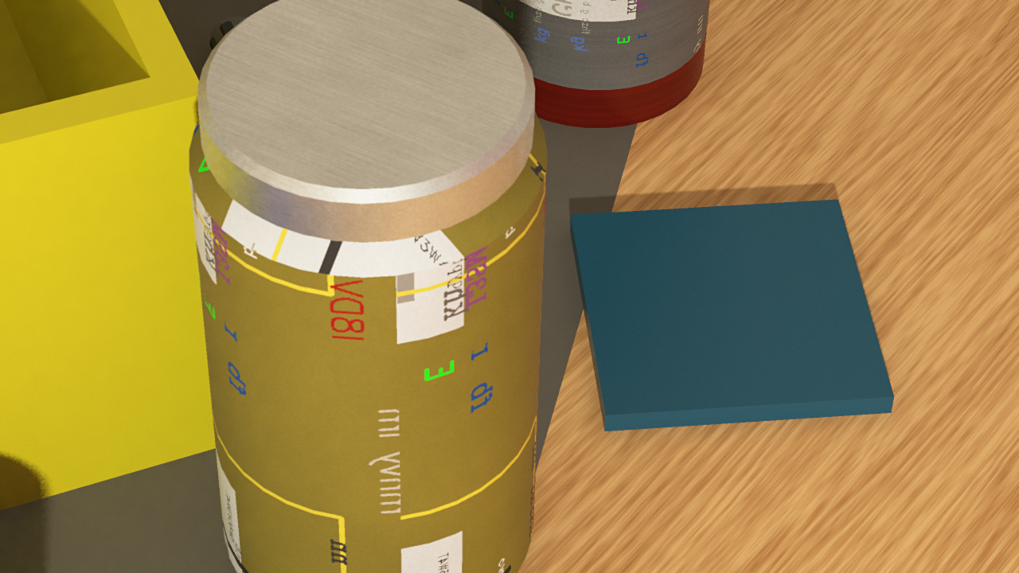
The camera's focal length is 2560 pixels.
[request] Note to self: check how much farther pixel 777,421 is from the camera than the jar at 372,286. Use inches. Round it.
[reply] The depth of pixel 777,421 minus the depth of the jar at 372,286 comes out to 6 in.
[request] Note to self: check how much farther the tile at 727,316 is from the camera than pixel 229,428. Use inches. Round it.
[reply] The depth of the tile at 727,316 minus the depth of pixel 229,428 comes out to 4 in.
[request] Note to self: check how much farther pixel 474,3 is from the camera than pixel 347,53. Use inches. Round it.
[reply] The depth of pixel 474,3 minus the depth of pixel 347,53 comes out to 10 in.
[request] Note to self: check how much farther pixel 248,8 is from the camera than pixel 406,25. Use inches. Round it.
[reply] The depth of pixel 248,8 minus the depth of pixel 406,25 comes out to 9 in.
